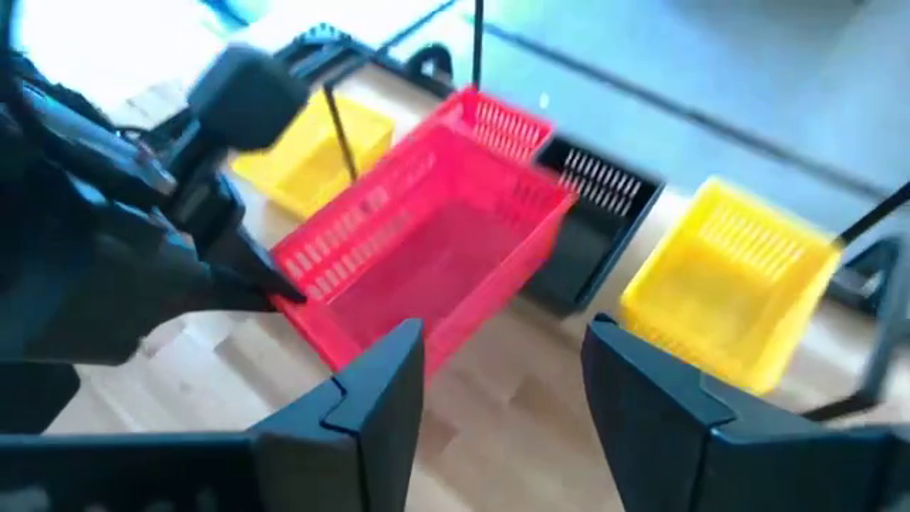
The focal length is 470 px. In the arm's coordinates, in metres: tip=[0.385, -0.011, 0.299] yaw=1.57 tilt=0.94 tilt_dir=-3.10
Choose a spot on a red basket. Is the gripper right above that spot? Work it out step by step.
Red basket: at (424, 246)
Going straight down, the gripper lands at: (498, 494)
Offset right in the image ≈ -0.055 m
Offset up in the image ≈ 0.172 m
Image right, in the arm's axes = (cos(yaw), sin(yaw)) = (cos(1.57), sin(1.57)) = (0.001, 1.000)
Image up, in the arm's axes = (-sin(yaw), cos(yaw)) = (-1.000, 0.001)
Move = offset right × image right + offset up × image up = -0.055 × (0.001, 1.000) + 0.172 × (-1.000, 0.001) = (-0.172, -0.055) m
Target = tip + move = (0.385, -0.011) + (-0.172, -0.055) = (0.213, -0.066) m
Length of the move = √((-0.172)² + (-0.055)²) = 0.181 m
Lined up (within 0.02 m)? 0.181 ≥ 0.02, so no
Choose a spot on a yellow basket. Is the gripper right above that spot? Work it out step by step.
Yellow basket: at (725, 290)
Going straight down, the gripper lands at: (498, 494)
Offset right in the image ≈ 0.210 m
Offset up in the image ≈ 0.160 m
Image right, in the arm's axes = (cos(yaw), sin(yaw)) = (cos(1.57), sin(1.57)) = (0.001, 1.000)
Image up, in the arm's axes = (-sin(yaw), cos(yaw)) = (-1.000, 0.001)
Move = offset right × image right + offset up × image up = 0.210 × (0.001, 1.000) + 0.160 × (-1.000, 0.001) = (-0.160, 0.210) m
Target = tip + move = (0.385, -0.011) + (-0.160, 0.210) = (0.225, 0.199) m
Length of the move = √((-0.160)² + 0.210²) = 0.264 m
Lined up (within 0.02 m)? 0.264 ≥ 0.02, so no
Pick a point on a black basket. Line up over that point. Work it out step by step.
Black basket: at (617, 191)
Going straight down, the gripper lands at: (498, 494)
Offset right in the image ≈ 0.123 m
Offset up in the image ≈ 0.255 m
Image right, in the arm's axes = (cos(yaw), sin(yaw)) = (cos(1.57), sin(1.57)) = (0.001, 1.000)
Image up, in the arm's axes = (-sin(yaw), cos(yaw)) = (-1.000, 0.001)
Move = offset right × image right + offset up × image up = 0.123 × (0.001, 1.000) + 0.255 × (-1.000, 0.001) = (-0.255, 0.123) m
Target = tip + move = (0.385, -0.011) + (-0.255, 0.123) = (0.130, 0.112) m
Length of the move = √((-0.255)² + 0.123²) = 0.283 m
Lined up to begin with (within 0.02 m)? 0.283 ≥ 0.02, so no
